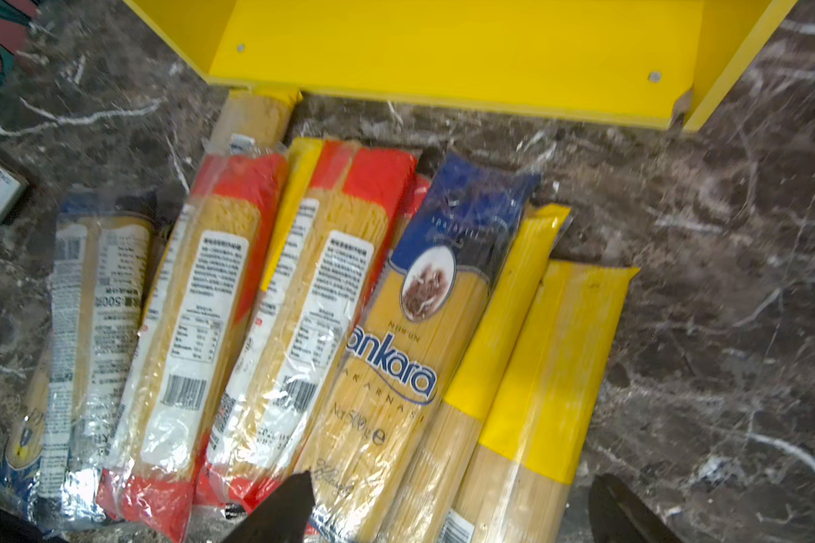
- For my lab report, what is the width of the Ankara pack?
- It's about 79 mm across.
- From the camera, how far is the Ankara pack?
- 240 mm from the camera.
